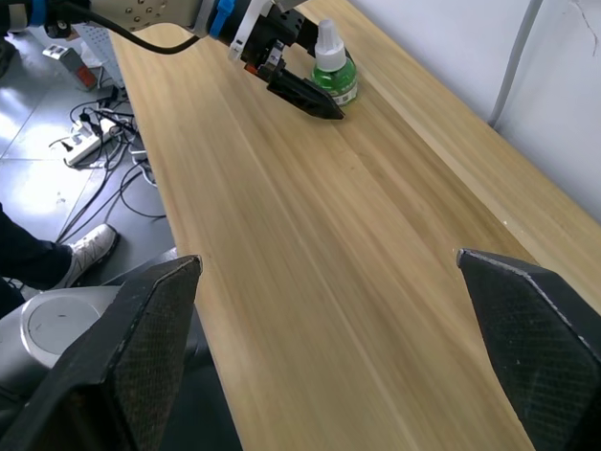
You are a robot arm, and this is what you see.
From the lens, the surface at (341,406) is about 261 mm away.
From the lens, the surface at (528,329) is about 74 mm away.
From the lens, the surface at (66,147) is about 1323 mm away.
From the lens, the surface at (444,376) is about 257 mm away.
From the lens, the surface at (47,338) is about 333 mm away.
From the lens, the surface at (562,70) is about 314 mm away.
